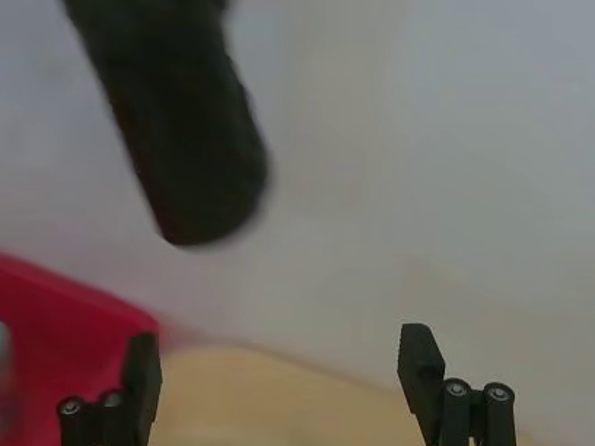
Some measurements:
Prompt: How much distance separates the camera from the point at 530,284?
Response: 29.6 centimeters.

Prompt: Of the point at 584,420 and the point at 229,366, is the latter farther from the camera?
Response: Yes.

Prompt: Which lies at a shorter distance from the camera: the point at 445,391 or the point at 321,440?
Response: The point at 445,391.

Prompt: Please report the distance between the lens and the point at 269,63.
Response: 29.8 centimeters.

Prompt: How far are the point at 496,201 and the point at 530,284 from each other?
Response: 4.7 centimeters.

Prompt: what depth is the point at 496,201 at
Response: 28.5 centimeters.

